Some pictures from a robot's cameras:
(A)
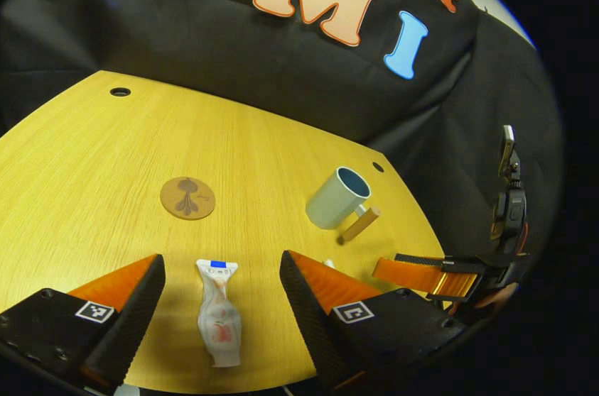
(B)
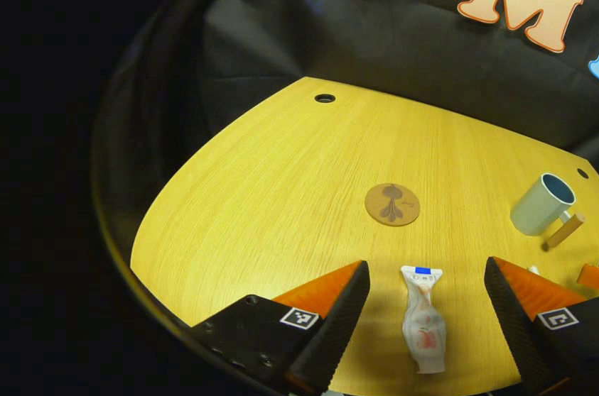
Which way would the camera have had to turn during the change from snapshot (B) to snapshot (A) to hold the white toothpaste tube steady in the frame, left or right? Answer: left
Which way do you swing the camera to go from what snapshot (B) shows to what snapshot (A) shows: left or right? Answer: right
